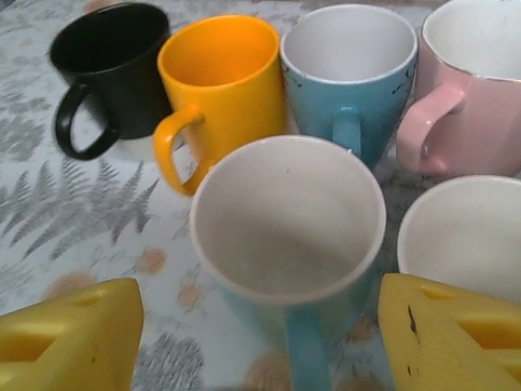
[request] Assuming x increases rightward, does the pink mug near (x=503, y=57) have a smaller x-coordinate than the image's centre pixel?
[reply] no
[request] Suppose a bug flipped the camera feed horizontally. Would the orange mug near (x=220, y=70) then show up to the right or left of the light blue mug near (x=350, y=55)?
[reply] right
[request] Suppose the camera were aimed squarely at the light blue mug near (x=350, y=55). Which way, right or left, should it pan to center the orange mug near (x=220, y=70)?
[reply] left
[request] From the viewpoint of someone looking back toward the camera, is the black mug near (x=105, y=52) right of the pink mug near (x=503, y=57)?
[reply] yes
[request] After the wrist spins the camera 180 degrees about its viewing axis, where does the black mug near (x=105, y=52) appear, right or left?
[reply] right
